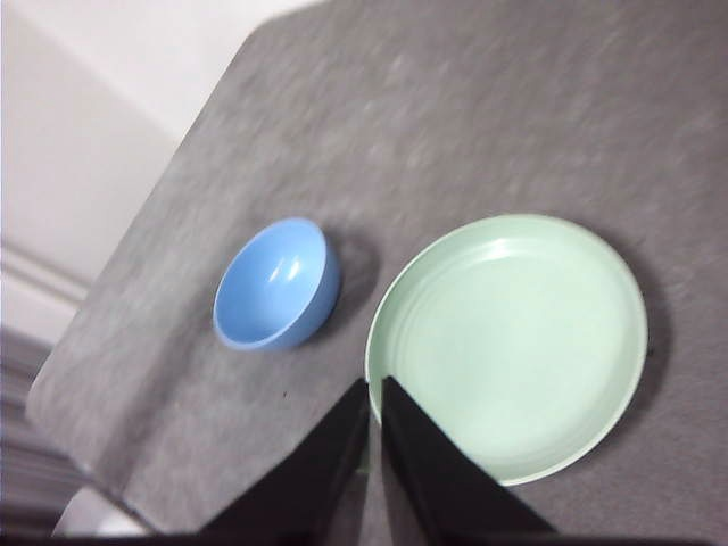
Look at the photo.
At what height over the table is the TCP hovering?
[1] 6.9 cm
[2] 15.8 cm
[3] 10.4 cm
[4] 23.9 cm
[4] 23.9 cm
